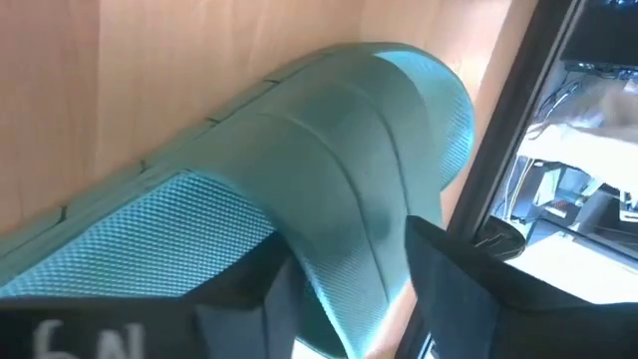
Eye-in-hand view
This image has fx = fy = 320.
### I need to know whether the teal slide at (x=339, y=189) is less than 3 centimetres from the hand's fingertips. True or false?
True.

